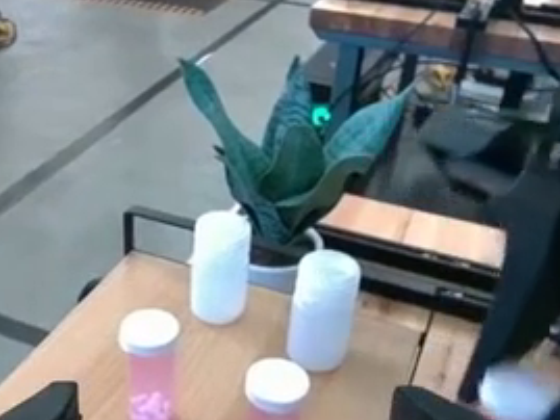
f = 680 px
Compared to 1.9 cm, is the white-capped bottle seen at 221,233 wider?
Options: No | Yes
Yes

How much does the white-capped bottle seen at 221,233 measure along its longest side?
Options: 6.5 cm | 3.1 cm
6.5 cm

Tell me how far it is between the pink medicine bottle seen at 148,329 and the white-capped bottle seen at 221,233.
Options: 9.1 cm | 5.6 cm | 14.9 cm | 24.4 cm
9.1 cm

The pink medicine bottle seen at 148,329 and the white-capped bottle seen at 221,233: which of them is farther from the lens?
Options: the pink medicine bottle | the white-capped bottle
the white-capped bottle

